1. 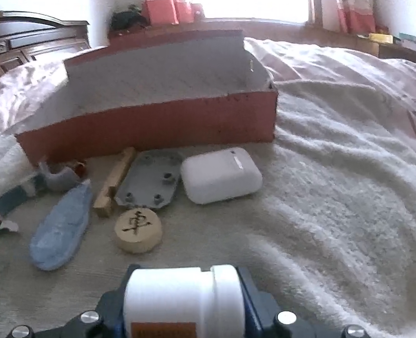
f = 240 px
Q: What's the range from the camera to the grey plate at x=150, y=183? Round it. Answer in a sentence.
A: The camera is 0.18 m from the grey plate at x=150, y=183.
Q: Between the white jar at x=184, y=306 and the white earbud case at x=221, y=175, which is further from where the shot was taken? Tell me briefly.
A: Looks like the white earbud case.
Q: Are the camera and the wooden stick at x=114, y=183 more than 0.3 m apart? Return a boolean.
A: false
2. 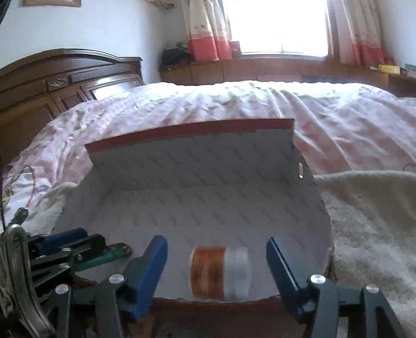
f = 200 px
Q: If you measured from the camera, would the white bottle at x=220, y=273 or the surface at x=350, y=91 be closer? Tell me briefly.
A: Going with the white bottle at x=220, y=273.
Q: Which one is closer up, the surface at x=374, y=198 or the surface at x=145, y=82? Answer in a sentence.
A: The surface at x=374, y=198 is closer to the camera.
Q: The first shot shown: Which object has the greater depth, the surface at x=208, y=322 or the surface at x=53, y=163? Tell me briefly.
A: the surface at x=53, y=163
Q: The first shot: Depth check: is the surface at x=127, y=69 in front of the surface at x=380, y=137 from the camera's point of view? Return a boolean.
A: false
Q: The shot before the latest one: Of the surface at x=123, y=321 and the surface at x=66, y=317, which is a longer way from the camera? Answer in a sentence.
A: The more distant is the surface at x=66, y=317.
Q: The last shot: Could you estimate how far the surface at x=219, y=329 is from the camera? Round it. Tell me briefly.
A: About 0.12 m from the camera.
